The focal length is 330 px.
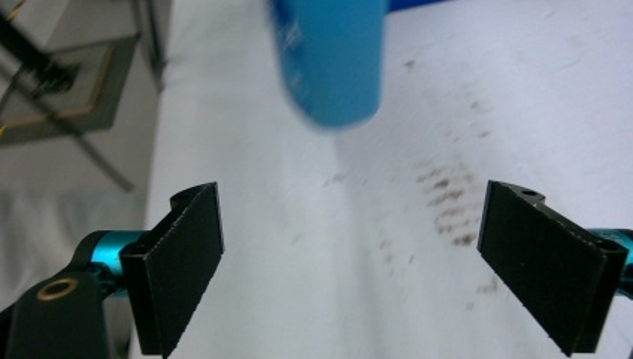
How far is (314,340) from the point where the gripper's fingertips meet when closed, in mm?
133

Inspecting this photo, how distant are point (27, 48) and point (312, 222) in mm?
1630

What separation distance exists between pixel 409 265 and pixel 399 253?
0.01m

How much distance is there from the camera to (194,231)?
83 mm

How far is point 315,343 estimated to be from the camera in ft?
0.67

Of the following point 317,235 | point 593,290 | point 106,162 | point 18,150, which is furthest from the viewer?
point 18,150

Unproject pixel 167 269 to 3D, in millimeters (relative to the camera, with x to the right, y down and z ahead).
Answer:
(-32, 20, 70)

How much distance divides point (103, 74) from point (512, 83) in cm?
161.6

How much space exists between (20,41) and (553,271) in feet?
5.81

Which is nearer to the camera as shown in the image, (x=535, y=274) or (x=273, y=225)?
(x=535, y=274)

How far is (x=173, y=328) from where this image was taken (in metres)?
0.07

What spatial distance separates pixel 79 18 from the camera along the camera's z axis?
5.595 feet

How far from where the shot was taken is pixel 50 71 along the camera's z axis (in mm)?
1362

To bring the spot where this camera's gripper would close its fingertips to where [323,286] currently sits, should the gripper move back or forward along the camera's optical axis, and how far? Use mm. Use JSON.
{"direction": "forward", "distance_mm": 109}

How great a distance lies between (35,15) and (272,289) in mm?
2283

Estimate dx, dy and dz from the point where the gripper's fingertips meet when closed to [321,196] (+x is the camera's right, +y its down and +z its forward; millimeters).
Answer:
(-4, 7, 145)

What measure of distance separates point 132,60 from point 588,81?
164.4 cm

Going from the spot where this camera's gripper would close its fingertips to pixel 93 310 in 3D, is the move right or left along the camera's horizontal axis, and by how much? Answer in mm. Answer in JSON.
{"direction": "left", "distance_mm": 45}

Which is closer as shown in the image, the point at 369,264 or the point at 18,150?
the point at 369,264

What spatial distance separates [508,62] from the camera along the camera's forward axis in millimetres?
301

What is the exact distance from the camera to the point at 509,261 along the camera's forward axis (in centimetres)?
8.6

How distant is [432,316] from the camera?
0.20m

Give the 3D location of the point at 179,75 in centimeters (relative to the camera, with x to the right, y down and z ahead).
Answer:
(-15.0, -11.4, 35.7)

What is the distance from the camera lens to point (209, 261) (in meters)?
0.09

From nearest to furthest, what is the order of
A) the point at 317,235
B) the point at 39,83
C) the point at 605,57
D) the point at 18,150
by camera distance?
the point at 317,235 → the point at 605,57 → the point at 18,150 → the point at 39,83

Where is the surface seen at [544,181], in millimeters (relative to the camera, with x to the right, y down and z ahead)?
(168, 2, 237)

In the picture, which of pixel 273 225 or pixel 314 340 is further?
pixel 273 225
